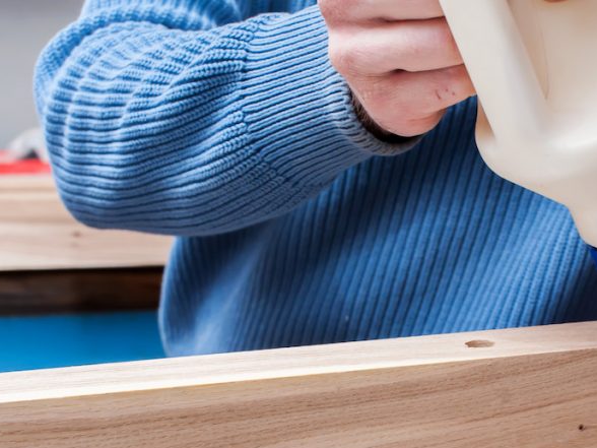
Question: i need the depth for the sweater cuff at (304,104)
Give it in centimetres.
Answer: Roughly 70.4 cm from the viewpoint.

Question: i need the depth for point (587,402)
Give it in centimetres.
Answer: Roughly 65.8 cm from the viewpoint.

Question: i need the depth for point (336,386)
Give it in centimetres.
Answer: Roughly 62.0 cm from the viewpoint.

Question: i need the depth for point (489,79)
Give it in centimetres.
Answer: Roughly 57.5 cm from the viewpoint.

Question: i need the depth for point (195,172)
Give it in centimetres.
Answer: Roughly 75.4 cm from the viewpoint.

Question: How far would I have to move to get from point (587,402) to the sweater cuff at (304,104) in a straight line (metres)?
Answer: Roughly 0.205 m.

